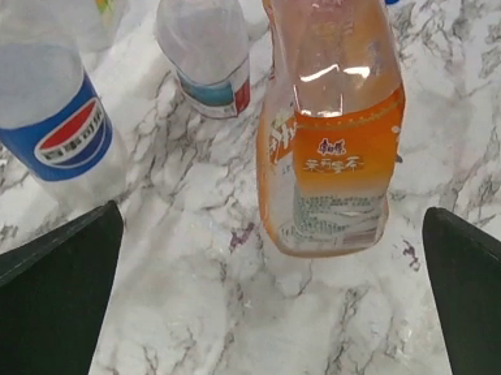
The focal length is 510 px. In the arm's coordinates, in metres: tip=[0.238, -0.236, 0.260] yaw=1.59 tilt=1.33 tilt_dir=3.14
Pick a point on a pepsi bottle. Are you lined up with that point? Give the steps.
Pepsi bottle: pixel (30, 85)
Going straight down, the gripper lands at: (257, 329)
Error right in the image ≈ -0.115 m
Error up in the image ≈ 0.090 m
Image right, in the arm's axes = (cos(yaw), sin(yaw)) = (cos(1.59), sin(1.59)) = (-0.019, 1.000)
Image up, in the arm's axes = (-sin(yaw), cos(yaw)) = (-1.000, -0.019)
Move = error right × image right + error up × image up = -0.115 × (-0.019, 1.000) + 0.090 × (-1.000, -0.019) = (-0.088, -0.117) m
New position = tip + move = (0.238, -0.236) + (-0.088, -0.117) = (0.150, -0.353) m
Length of the move = √((-0.088)² + (-0.117)²) = 0.146 m
Lined up (within 0.02 m)? 0.146 ≥ 0.02, so no
